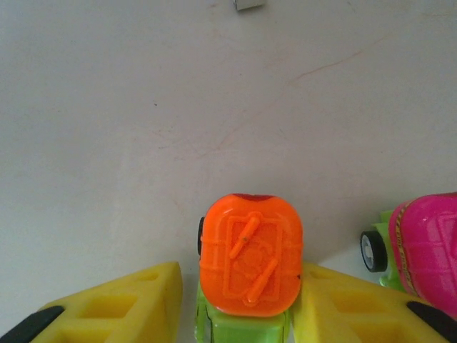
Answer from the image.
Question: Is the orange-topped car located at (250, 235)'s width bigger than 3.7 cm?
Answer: No

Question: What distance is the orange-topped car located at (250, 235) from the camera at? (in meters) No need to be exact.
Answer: Somewhere near 0.07 m.

